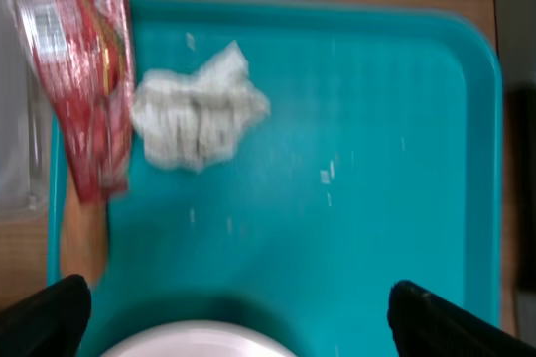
Prompt: If the arm must grab whichever item is horizontally nearer the left edge of the image, which does it take, the red wrapper or the paper wad?
Response: the red wrapper

Prompt: Cutting the print down the middle and keeping only the right piece, would you still have most of the teal tray at (370,149)?
Response: yes

Prompt: Does the paper wad sit sideways between the red wrapper and the image's right edge?
Response: yes

Prompt: Sliding the camera sideways to centre the teal tray at (370,149), which way should it move, left or right?
Response: right

